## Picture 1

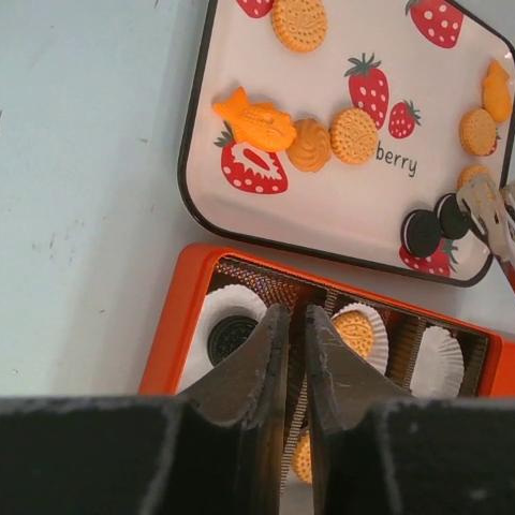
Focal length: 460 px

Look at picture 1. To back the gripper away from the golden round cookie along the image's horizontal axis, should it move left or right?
left
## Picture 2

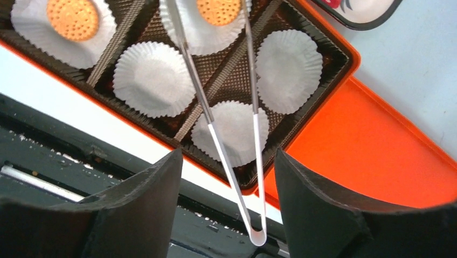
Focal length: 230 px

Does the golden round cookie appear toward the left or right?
left
